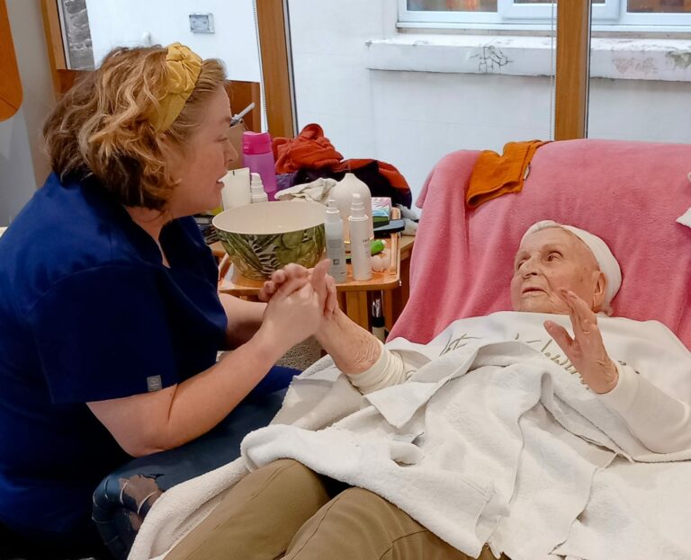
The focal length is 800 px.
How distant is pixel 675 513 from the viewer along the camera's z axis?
1.25 metres

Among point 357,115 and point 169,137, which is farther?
point 357,115

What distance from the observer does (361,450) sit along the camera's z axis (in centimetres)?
123

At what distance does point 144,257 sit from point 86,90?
0.98 feet

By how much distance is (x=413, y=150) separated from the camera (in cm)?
339

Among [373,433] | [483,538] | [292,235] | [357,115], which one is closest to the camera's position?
[483,538]

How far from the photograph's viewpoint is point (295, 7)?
10.3ft

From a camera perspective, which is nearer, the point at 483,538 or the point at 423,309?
the point at 483,538

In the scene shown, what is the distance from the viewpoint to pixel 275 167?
101 inches

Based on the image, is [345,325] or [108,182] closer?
[108,182]

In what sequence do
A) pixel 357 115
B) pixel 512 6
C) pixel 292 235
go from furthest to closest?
pixel 357 115 → pixel 512 6 → pixel 292 235

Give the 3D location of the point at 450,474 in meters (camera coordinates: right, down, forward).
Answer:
(0.16, 0.29, 1.21)

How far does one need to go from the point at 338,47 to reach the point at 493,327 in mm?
1964

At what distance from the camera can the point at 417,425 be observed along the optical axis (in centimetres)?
145

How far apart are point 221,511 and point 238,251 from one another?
2.46 ft

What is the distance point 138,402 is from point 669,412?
2.89 feet

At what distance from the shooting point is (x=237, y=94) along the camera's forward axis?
9.69 feet

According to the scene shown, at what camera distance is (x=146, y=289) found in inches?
48.7

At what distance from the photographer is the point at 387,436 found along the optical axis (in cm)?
143

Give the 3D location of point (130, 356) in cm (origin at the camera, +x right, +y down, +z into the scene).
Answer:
(-33, 12, 122)

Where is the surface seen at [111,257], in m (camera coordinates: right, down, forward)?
(-0.35, -0.03, 1.19)

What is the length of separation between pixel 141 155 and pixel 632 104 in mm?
2132

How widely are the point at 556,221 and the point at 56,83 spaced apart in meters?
2.64
